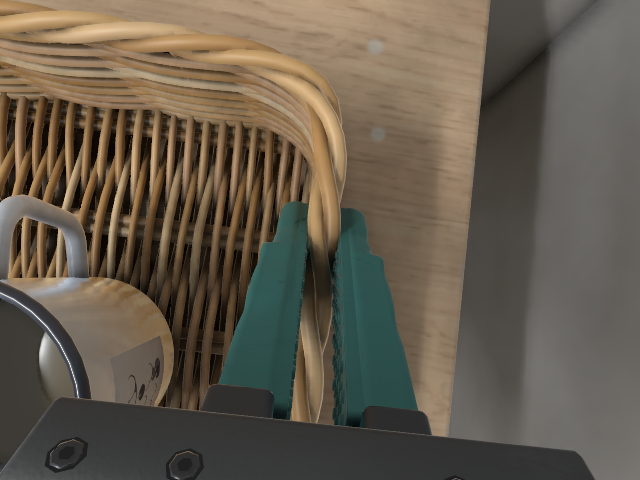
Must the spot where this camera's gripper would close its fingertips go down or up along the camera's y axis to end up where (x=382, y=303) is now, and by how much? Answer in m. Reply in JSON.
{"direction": "down", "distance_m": 0.024}

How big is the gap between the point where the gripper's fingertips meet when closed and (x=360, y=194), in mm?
69

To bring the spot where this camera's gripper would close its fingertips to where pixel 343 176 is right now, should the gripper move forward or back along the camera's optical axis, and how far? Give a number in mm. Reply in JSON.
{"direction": "back", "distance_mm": 24}

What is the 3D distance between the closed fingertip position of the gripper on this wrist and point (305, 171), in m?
0.070

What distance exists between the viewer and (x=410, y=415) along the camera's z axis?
2.95 inches

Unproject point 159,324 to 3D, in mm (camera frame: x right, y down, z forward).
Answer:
(-76, 40, 191)

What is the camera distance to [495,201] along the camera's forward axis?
2.114 ft

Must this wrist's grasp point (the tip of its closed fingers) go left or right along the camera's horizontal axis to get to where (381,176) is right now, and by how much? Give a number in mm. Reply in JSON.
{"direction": "right", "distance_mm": 35}

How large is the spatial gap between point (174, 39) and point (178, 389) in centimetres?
16.4

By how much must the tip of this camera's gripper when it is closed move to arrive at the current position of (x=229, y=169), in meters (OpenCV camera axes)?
(-0.051, -0.032, 0.053)

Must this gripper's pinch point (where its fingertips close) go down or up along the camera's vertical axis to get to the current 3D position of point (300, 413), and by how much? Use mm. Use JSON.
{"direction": "down", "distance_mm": 64}

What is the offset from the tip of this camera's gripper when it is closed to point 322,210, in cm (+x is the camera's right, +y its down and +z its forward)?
(0.0, -0.3, -2.6)

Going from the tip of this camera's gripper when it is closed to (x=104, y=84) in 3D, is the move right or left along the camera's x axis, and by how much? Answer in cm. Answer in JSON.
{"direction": "left", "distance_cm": 9.9}

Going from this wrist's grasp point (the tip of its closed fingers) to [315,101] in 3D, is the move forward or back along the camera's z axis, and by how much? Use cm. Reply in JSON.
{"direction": "back", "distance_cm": 2.7}

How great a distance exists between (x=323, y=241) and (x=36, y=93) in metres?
0.184

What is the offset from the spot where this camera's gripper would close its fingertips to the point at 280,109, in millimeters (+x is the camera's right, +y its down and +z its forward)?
(-18, -51, 9)

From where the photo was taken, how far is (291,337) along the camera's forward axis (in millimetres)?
92

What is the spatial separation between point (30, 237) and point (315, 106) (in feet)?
0.575

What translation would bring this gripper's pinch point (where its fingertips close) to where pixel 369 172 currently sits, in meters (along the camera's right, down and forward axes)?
(0.028, -0.032, 0.064)

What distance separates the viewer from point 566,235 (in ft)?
1.502
